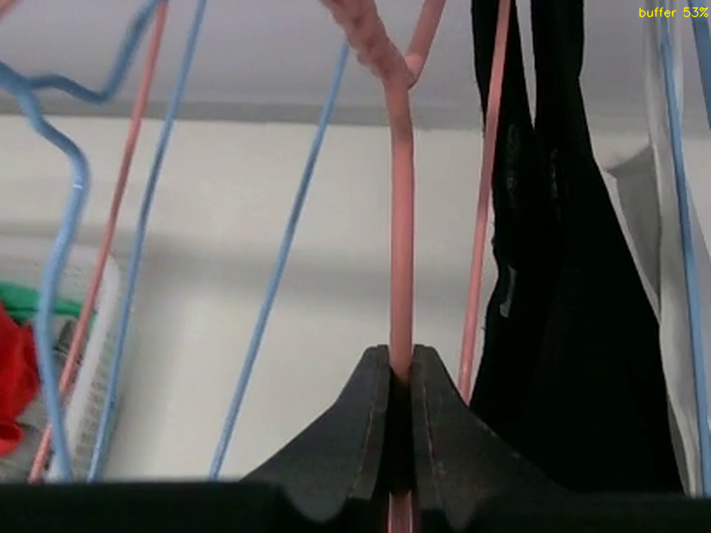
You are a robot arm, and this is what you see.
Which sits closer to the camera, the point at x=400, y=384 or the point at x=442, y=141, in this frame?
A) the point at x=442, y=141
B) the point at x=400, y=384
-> B
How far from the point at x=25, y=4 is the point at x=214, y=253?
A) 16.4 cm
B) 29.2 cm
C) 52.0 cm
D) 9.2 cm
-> B
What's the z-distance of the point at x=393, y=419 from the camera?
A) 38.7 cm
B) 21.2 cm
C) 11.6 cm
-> C
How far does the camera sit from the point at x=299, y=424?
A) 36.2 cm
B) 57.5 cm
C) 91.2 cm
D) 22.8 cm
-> B
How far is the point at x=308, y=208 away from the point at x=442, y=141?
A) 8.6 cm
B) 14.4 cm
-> B
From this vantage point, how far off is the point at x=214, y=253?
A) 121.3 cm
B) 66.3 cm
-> B
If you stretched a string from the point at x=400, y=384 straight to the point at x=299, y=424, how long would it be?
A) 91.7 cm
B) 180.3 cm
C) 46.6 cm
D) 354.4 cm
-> C
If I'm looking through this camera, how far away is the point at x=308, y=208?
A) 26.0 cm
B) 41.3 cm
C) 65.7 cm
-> C
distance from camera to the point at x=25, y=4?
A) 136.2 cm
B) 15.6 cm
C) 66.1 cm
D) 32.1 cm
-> C
